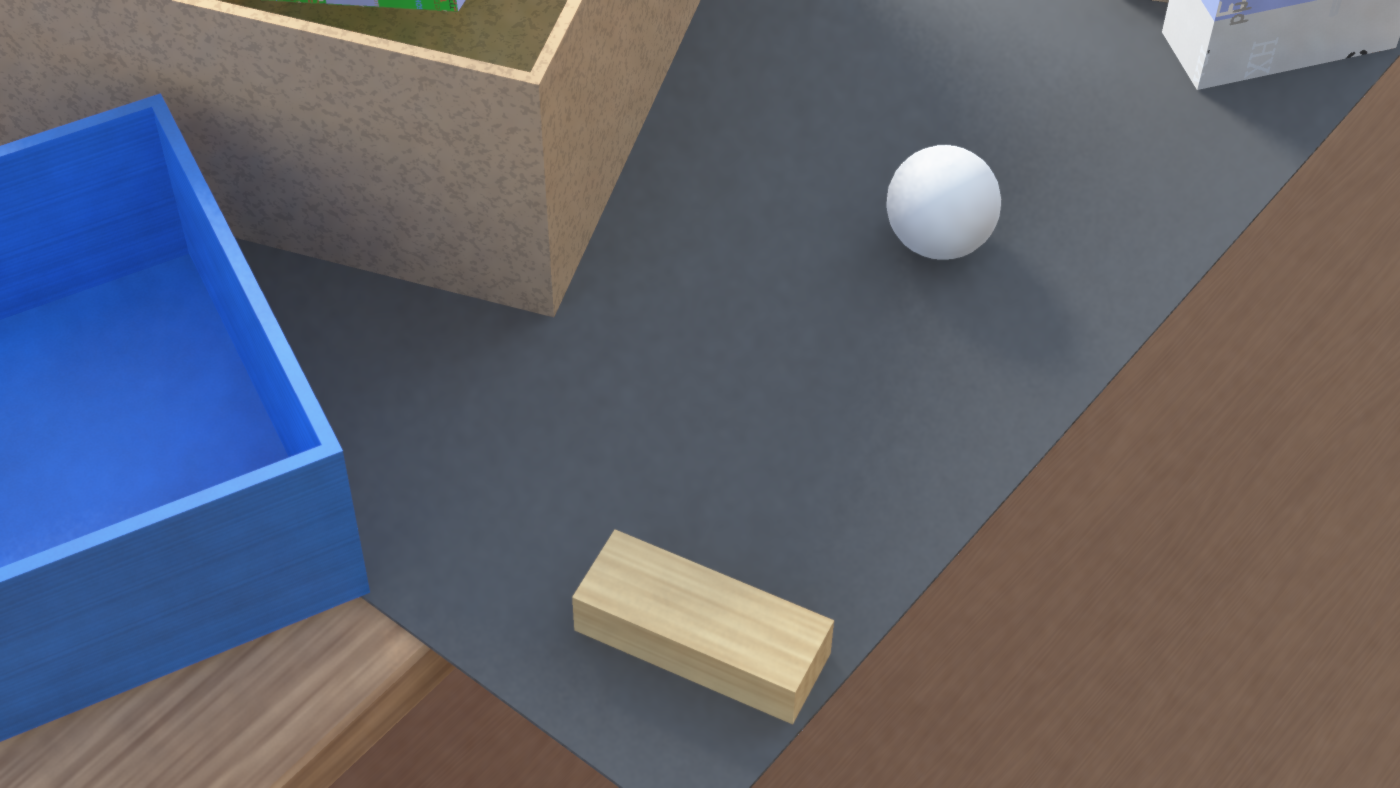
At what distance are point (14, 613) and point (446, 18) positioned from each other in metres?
0.350

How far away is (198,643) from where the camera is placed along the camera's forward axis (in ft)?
2.455

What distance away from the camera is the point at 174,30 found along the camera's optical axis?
789mm

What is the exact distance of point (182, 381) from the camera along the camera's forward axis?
2.705ft

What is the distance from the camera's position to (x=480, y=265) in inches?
32.99

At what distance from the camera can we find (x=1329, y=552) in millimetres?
1548

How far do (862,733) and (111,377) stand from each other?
743mm

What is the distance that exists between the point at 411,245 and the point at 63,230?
12.5cm

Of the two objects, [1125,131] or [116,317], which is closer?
[116,317]

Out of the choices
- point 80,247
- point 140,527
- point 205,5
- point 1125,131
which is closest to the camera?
point 140,527

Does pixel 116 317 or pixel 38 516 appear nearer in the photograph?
pixel 38 516

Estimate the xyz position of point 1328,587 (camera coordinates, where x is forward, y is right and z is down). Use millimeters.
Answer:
(1531, 422, 130)

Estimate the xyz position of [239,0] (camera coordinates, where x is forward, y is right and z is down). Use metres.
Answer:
(0.949, -0.192, -0.164)

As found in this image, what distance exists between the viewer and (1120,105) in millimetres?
919

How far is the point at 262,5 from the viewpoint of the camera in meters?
0.947

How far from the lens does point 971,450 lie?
81.2 centimetres

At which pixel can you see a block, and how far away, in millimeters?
[703,625], 742 millimeters

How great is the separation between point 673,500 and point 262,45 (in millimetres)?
211
